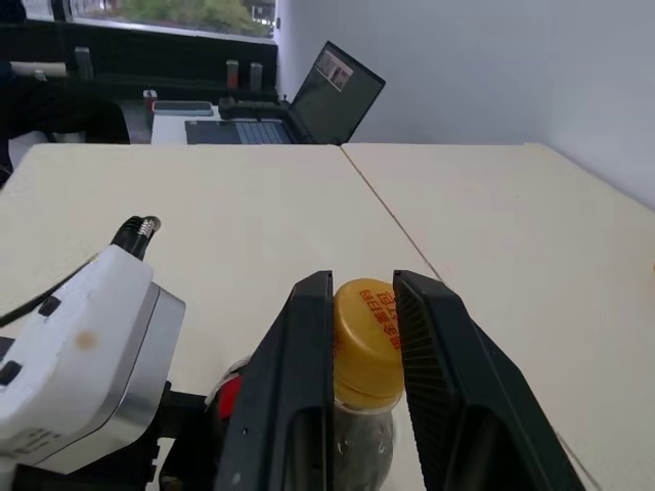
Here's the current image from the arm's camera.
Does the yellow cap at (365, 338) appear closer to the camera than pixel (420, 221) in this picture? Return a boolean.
true
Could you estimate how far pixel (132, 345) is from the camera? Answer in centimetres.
roughly 10.2 centimetres
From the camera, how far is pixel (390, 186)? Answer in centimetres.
roughly 51.7 centimetres
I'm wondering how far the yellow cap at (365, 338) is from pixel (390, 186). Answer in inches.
roughly 17.6 inches
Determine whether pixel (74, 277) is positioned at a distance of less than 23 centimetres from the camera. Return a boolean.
true
